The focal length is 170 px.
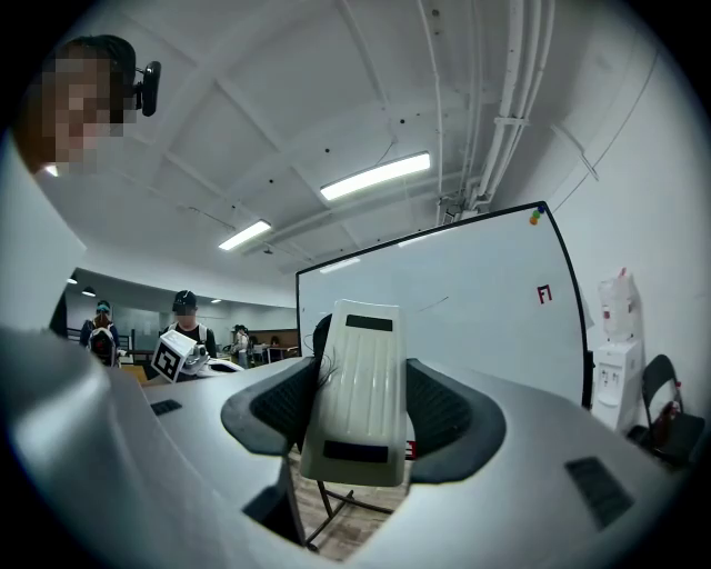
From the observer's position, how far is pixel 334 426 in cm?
7.6

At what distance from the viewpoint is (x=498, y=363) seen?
16.64 inches

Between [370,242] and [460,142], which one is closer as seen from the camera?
[460,142]

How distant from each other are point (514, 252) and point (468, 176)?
2.37 m

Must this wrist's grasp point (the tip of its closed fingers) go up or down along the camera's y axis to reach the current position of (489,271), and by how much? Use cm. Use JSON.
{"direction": "up", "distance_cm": 8.0}

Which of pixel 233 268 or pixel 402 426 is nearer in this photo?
pixel 402 426

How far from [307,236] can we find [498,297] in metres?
4.00

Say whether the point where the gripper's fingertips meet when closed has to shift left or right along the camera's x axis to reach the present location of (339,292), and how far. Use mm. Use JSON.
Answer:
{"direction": "left", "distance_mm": 82}

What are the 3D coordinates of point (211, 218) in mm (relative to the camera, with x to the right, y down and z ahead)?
(-3005, -1250, 2667)

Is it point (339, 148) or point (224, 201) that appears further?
point (224, 201)

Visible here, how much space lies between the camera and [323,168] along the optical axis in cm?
234.9

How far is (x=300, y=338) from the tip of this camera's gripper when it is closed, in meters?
0.81

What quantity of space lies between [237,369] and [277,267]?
542.5 centimetres

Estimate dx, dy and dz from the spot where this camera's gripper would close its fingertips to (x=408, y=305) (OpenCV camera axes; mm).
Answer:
(192, 42, 503)

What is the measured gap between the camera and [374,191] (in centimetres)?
283.0

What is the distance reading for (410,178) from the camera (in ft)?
8.34

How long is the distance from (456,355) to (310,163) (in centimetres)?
288.0

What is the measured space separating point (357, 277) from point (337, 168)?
2441 mm

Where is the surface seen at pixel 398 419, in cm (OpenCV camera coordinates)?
(2.2, 8.0, 7.8)

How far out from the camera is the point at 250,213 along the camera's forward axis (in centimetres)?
295.2

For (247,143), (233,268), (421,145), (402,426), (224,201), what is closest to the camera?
(402,426)

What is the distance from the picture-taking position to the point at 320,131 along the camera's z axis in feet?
5.76

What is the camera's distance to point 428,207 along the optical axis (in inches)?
127.70

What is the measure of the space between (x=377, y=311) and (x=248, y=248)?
15.736ft

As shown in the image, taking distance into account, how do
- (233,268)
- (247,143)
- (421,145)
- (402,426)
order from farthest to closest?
(233,268) → (421,145) → (247,143) → (402,426)

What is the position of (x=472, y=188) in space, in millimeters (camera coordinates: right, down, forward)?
(1679, -1346, 2021)

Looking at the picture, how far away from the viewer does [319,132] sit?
1.76 meters
